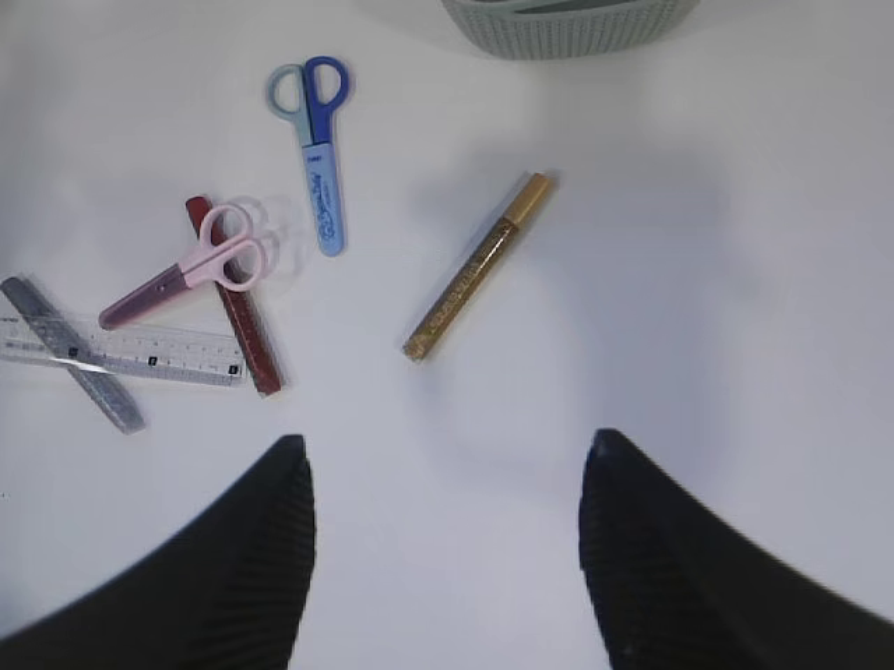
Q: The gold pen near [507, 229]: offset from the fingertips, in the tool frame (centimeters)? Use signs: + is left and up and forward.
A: (-4.2, -4.7, 27.5)
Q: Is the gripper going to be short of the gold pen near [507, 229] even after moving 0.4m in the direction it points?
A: No.
